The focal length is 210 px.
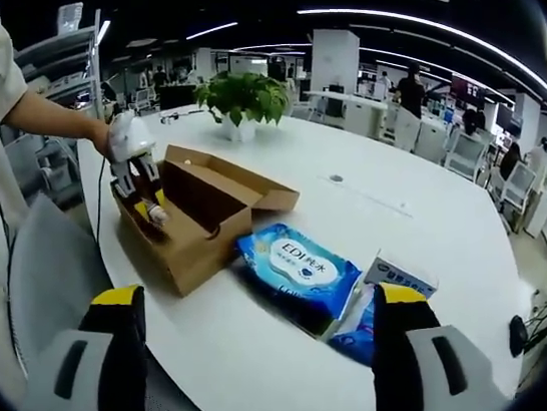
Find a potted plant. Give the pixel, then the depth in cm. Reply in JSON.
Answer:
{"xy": [242, 97], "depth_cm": 68.9}

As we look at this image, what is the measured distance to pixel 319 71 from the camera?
4.812 m

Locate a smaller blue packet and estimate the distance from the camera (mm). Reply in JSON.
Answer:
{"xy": [362, 339], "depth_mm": 202}

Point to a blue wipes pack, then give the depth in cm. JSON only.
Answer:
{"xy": [300, 272], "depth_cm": 27.9}

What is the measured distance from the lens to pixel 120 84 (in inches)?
162.52

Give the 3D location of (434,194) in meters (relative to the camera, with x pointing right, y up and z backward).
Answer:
(0.545, 0.028, -0.561)

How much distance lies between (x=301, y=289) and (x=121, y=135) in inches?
13.05

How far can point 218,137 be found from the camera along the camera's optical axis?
864 millimetres

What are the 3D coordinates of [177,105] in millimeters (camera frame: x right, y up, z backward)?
(-1359, 1429, -2564)

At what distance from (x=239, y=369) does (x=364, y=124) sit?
10.742 ft

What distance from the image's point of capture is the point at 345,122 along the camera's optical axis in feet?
9.814

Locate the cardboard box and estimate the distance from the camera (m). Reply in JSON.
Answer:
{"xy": [199, 222], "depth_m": 0.414}

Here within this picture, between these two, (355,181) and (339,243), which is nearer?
(339,243)

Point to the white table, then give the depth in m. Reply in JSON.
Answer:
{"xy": [418, 230], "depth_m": 0.422}

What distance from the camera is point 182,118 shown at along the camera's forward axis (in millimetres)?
1226

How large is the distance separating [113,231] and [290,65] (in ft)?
20.857

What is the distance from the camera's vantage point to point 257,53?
199.57 inches

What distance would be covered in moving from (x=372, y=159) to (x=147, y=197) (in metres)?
0.756

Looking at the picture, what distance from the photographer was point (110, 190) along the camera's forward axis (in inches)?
19.42

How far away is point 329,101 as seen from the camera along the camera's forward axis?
433.2cm

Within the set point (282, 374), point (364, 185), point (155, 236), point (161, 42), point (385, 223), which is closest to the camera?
point (282, 374)

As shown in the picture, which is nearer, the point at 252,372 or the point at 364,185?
the point at 252,372
